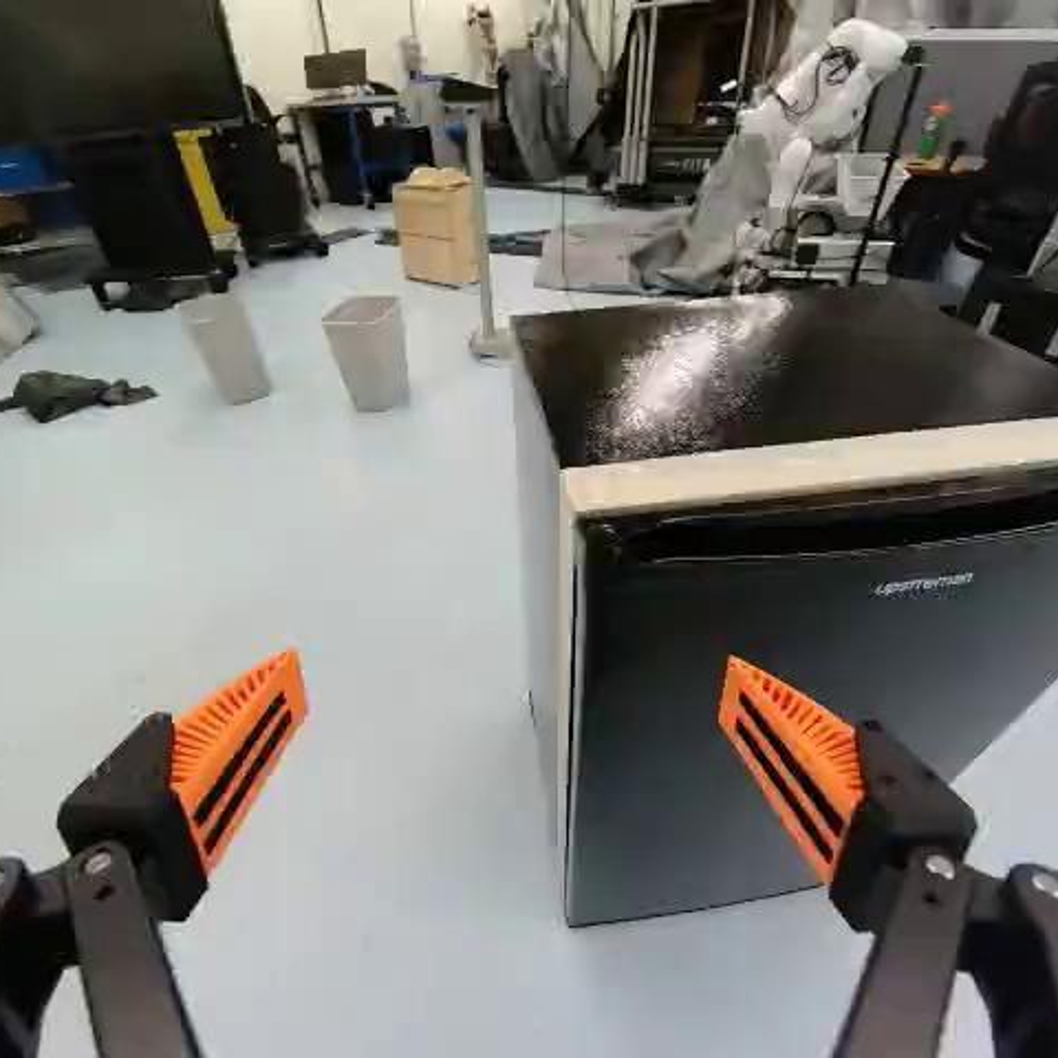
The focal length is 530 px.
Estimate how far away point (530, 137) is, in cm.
670.7
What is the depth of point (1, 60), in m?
2.546
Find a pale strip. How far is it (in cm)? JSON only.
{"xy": [851, 468], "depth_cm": 35.3}
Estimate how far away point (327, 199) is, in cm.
643.0
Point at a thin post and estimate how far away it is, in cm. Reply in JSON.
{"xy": [483, 243], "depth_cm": 225.1}
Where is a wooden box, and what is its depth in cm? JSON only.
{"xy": [439, 225], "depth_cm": 314.9}
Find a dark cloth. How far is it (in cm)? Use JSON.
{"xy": [69, 395], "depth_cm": 231.4}
